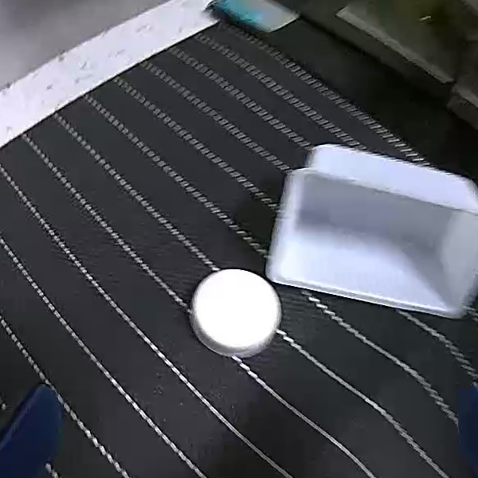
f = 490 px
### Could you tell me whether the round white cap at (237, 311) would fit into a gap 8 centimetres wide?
yep

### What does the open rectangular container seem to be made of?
It seems to be made of white plastic.

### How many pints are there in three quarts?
Six pints

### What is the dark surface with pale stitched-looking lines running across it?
It looks like a black fabric mat or cloth with pale stripes.

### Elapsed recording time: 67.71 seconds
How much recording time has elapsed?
The elapsed recording time is 67.71 seconds.

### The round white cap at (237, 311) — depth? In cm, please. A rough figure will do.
Its depth is about 18 centimetres.

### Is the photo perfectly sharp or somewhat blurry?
Somewhat blurry

